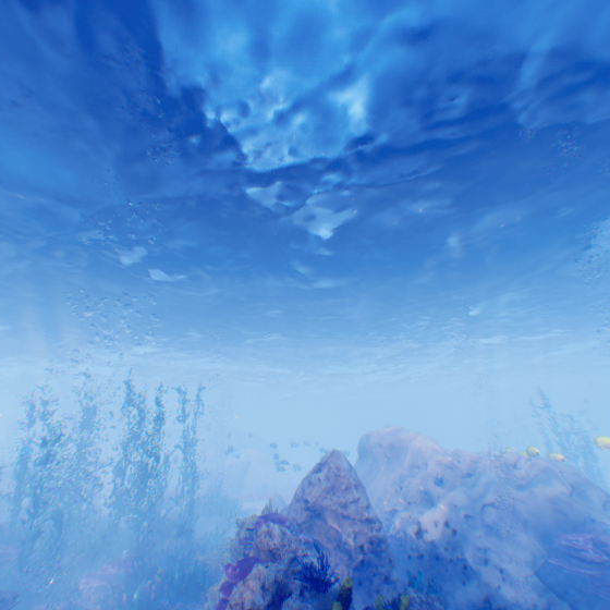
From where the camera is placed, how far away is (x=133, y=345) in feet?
95.8

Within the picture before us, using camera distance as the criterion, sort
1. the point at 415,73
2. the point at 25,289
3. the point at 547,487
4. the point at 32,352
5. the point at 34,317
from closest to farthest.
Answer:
the point at 415,73
the point at 547,487
the point at 25,289
the point at 34,317
the point at 32,352

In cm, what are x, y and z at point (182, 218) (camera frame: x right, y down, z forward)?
(-449, -318, 1240)

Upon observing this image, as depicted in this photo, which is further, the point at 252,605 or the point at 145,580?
the point at 145,580

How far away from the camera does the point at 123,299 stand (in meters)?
19.3

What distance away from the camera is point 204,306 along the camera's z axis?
21101mm

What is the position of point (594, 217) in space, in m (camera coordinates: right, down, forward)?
(11.14, -3.43, 14.01)

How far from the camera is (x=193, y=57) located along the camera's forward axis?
7072mm

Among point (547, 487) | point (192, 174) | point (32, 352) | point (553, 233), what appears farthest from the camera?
point (32, 352)

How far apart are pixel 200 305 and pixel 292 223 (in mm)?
10178

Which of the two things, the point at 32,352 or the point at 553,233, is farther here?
the point at 32,352

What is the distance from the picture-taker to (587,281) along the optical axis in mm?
20409

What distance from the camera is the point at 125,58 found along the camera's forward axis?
6.98 metres

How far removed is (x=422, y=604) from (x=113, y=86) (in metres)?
12.1

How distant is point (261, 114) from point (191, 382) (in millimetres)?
47868

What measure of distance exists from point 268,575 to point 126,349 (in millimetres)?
28971

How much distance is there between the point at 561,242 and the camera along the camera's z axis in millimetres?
15807

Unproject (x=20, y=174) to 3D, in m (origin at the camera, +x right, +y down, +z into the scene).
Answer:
(-8.49, -3.89, 9.84)

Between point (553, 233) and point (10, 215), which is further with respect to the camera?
point (553, 233)

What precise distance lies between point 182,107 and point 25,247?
10384 millimetres

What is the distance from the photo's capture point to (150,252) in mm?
14545

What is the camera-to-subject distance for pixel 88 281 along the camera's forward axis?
16.9m

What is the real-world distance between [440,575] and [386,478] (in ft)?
19.4
